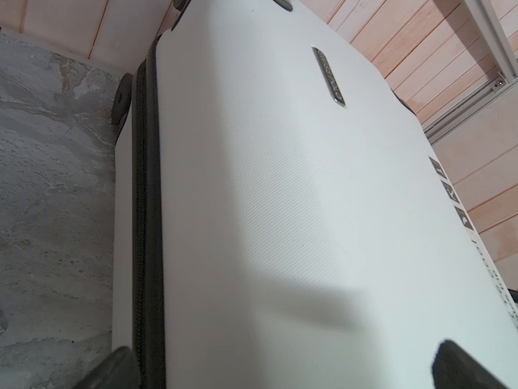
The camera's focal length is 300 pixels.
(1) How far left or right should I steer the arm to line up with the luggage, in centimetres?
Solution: Right 1.0 cm.
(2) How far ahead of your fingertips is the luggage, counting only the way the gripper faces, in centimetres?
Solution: 4.2 cm.
